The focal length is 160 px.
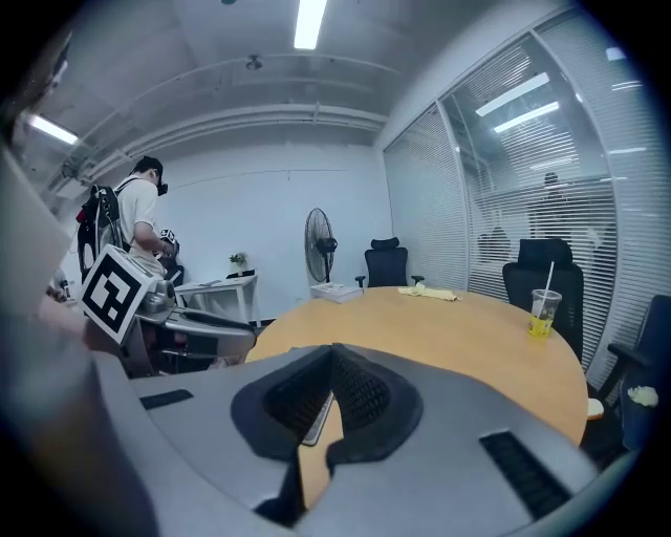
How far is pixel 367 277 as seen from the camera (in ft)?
7.33

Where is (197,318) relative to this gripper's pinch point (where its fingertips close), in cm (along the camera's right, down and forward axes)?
(-17.4, 1.7, 5.8)

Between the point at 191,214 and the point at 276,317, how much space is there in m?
1.86

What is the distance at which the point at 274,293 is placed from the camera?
2.04 meters

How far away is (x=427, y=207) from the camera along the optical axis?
141.5cm

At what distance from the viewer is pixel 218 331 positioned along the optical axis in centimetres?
13.3

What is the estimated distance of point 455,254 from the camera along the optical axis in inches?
46.32

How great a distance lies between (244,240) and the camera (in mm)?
1885

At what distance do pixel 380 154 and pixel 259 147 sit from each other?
5.689 ft

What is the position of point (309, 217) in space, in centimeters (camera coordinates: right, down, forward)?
(-31.8, -60.9, 196.1)

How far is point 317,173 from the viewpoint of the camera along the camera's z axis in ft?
6.63

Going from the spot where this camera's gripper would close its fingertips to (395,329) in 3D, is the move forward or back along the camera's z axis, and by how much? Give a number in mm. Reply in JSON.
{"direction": "forward", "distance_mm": 340}

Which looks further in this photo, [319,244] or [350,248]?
[350,248]

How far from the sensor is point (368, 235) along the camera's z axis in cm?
219.8

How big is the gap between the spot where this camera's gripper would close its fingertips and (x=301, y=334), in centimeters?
40.8

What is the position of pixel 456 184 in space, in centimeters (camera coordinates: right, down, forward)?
(102.0, -68.0, 104.5)

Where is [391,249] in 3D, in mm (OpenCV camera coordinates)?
(673, -191, 1805)

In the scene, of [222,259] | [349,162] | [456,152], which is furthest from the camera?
[349,162]

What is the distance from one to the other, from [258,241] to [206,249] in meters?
0.74

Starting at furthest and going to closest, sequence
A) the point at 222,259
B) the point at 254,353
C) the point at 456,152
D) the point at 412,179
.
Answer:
1. the point at 222,259
2. the point at 412,179
3. the point at 456,152
4. the point at 254,353

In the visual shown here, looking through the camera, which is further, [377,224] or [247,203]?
[377,224]

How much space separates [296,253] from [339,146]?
5.684 ft

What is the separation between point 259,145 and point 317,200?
1.20 metres

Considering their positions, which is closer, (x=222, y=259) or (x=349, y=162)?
(x=222, y=259)

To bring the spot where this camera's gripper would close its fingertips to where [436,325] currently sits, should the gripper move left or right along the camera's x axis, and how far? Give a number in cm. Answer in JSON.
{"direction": "right", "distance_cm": 33.1}

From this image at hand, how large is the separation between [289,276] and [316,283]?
0.37m

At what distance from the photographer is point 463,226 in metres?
1.06
